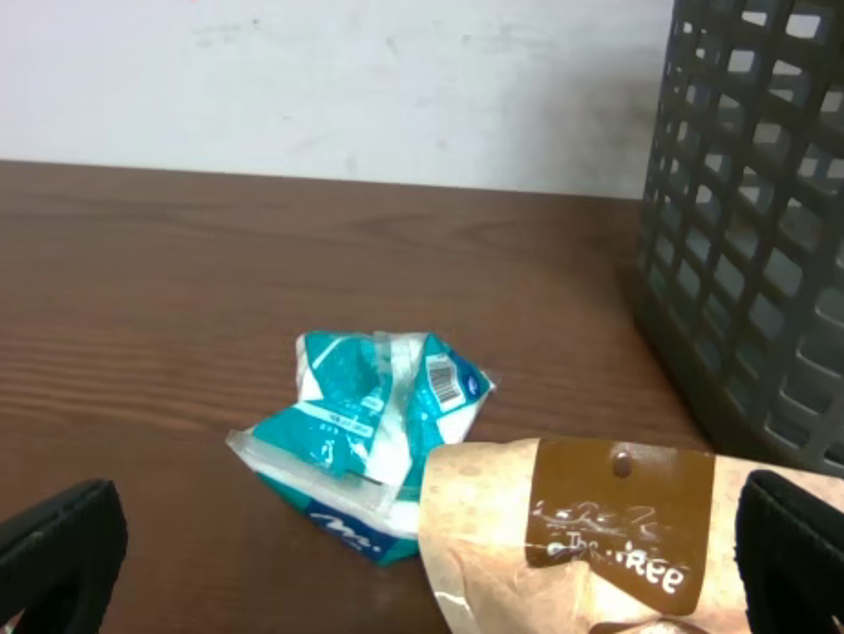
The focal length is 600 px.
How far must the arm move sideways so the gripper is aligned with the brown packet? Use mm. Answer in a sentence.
Measured left/right from the fingertips, the brown packet sits 67mm to the right.

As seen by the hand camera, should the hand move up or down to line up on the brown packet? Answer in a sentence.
To point right at the brown packet, the image-frame shift for the gripper is down.

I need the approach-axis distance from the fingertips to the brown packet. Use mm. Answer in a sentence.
Measured along the approach axis, the fingertips are short of the brown packet by 95mm.

